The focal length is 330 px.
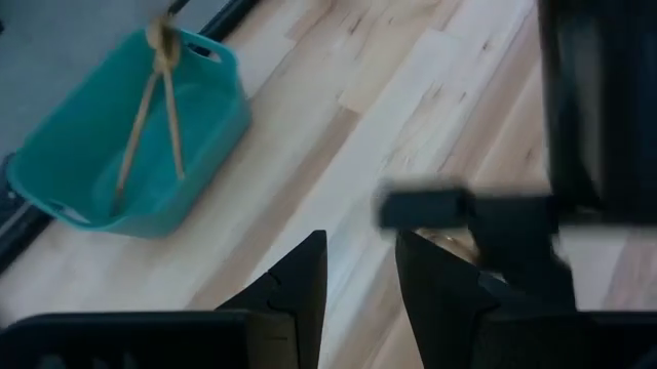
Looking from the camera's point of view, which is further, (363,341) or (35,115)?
(35,115)

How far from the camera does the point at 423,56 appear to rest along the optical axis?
38.8cm

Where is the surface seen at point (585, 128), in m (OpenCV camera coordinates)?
(0.088, -0.020, 0.114)

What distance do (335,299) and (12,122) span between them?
2087 mm

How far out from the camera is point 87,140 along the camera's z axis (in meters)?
0.347

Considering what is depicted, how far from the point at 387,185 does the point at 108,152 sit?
309 mm

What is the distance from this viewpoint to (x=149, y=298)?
315 millimetres

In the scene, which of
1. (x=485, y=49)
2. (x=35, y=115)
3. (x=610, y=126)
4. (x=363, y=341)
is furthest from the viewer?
(x=35, y=115)

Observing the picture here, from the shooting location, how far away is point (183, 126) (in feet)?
1.278

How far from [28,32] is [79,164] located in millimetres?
2272

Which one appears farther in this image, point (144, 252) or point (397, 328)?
point (144, 252)

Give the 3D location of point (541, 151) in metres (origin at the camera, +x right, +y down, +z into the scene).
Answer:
(0.206, -0.036, 0.324)

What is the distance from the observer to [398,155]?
343 millimetres

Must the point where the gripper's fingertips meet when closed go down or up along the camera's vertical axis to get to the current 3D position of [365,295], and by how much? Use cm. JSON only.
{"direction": "down", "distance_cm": 7.6}

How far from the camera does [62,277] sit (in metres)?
0.335

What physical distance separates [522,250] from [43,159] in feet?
1.318

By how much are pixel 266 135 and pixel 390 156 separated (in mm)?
140

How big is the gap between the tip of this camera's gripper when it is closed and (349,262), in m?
0.203

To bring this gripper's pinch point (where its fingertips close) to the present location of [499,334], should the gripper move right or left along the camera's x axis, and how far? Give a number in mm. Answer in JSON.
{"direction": "right", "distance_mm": 17}

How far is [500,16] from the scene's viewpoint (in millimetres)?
397

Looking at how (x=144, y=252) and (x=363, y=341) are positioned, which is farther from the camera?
(x=144, y=252)

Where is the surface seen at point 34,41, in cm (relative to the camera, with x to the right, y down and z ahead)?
(-165.0, -81.3, 183.1)

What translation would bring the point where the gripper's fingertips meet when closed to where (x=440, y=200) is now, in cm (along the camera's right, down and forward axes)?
(3.6, -1.4, 3.0)

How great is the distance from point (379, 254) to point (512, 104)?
0.705ft

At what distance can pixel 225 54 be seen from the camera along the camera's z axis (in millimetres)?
328

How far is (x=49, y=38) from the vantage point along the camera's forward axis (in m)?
1.828

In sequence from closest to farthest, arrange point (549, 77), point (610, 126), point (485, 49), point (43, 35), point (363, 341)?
point (610, 126) < point (549, 77) < point (363, 341) < point (485, 49) < point (43, 35)
